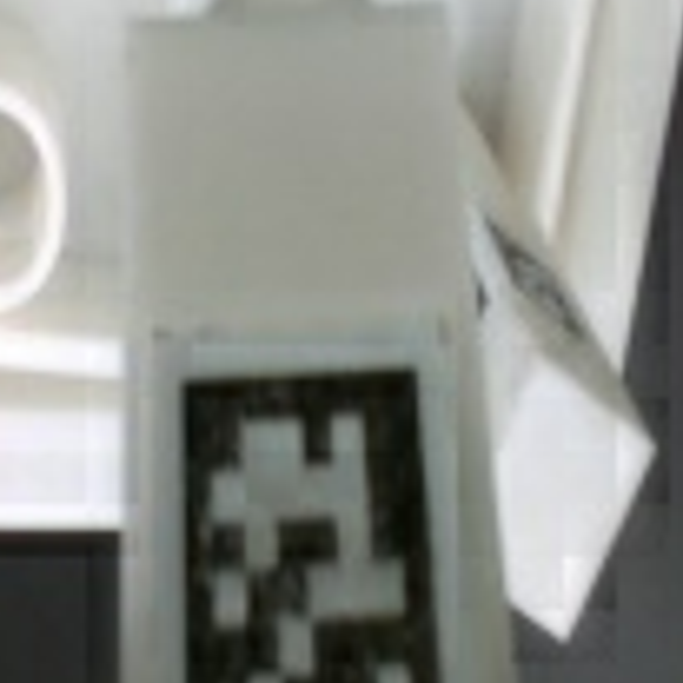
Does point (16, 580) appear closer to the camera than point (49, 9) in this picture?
No
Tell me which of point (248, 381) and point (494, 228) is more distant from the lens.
point (494, 228)
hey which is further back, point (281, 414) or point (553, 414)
point (553, 414)
